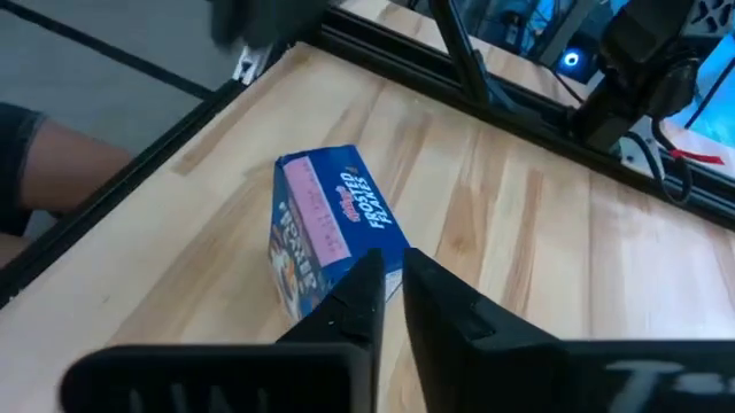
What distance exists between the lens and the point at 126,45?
1.65m

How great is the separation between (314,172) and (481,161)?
0.883ft

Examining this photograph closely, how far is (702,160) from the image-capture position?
0.49 meters

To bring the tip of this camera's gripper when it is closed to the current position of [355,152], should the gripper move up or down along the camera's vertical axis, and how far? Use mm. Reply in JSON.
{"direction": "up", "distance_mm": 44}

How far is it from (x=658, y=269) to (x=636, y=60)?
19.9 centimetres

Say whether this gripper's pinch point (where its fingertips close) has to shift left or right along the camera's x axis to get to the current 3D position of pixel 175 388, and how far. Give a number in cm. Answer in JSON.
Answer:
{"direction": "left", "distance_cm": 2.9}

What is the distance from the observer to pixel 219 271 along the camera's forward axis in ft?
0.86

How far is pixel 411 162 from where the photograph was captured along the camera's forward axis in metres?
0.37

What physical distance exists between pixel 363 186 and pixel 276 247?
0.08 m

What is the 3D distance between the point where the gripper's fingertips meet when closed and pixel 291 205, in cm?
7.9

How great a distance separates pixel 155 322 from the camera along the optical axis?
23.2 centimetres

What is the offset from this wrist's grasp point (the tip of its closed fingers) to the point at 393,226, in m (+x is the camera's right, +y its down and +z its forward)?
(0.002, -0.009, 0.054)

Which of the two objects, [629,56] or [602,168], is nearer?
[629,56]

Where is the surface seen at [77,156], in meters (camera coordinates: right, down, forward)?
(-0.422, -0.069, 0.544)

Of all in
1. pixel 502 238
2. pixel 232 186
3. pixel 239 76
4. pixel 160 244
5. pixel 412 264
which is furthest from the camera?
pixel 239 76

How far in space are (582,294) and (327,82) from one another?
0.33 metres

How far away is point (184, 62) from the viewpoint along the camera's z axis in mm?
1666

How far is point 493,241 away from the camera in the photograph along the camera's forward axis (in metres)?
0.33

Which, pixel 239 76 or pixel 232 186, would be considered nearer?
pixel 232 186

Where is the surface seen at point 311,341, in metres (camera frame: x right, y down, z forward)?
(-0.008, 0.021, 0.058)

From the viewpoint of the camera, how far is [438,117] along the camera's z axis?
41.9 centimetres

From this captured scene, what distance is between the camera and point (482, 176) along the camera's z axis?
380 millimetres

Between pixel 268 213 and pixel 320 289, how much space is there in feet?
0.50

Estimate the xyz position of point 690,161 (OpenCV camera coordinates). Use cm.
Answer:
(39.7, -5.2, 45.1)

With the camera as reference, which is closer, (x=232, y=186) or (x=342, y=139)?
(x=232, y=186)

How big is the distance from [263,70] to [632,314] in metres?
0.42

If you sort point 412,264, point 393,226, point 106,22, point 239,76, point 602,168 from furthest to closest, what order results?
point 106,22 > point 602,168 > point 239,76 > point 393,226 > point 412,264
